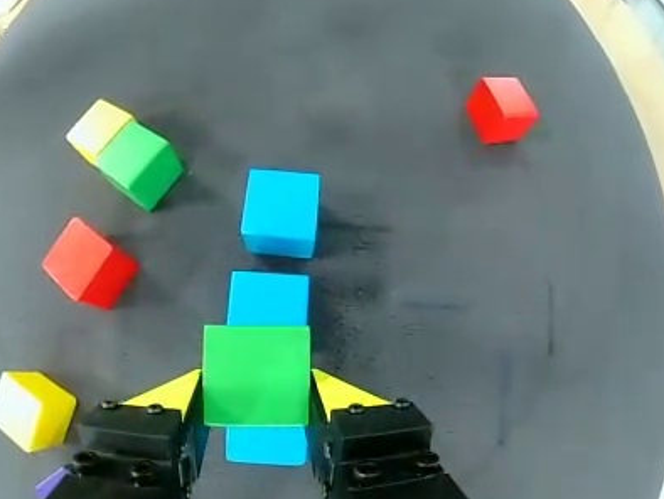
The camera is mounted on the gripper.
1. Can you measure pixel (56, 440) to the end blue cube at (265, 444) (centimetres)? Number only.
11.2
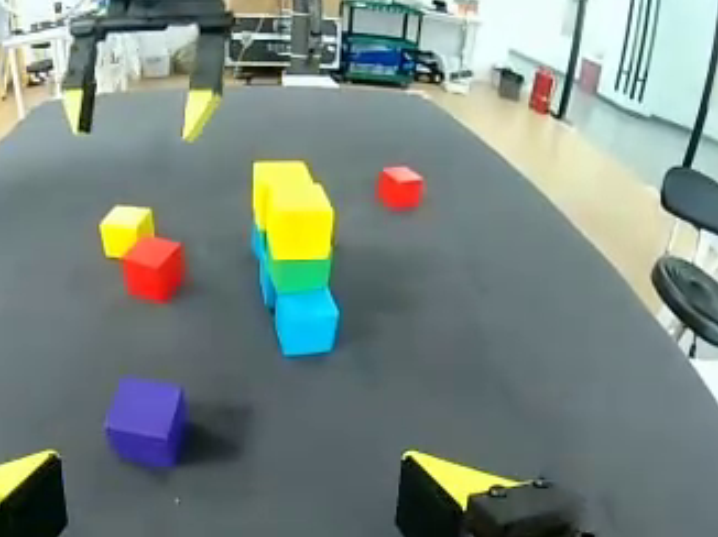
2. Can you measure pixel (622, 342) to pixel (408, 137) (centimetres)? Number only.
38.6
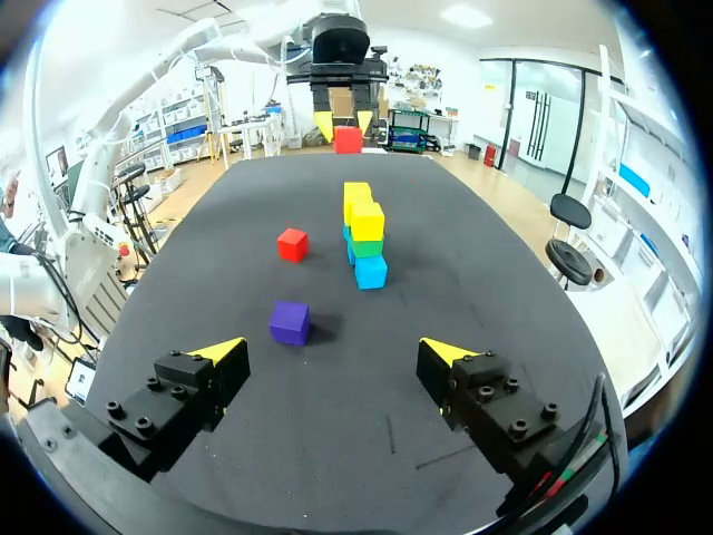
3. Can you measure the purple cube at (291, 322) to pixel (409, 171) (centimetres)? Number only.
55.8
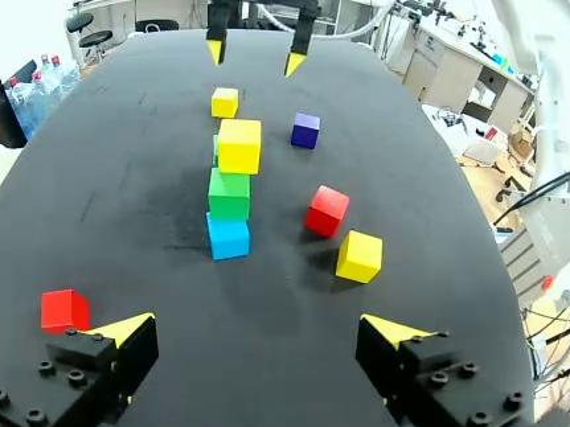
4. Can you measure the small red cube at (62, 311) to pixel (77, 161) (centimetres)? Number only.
21.2
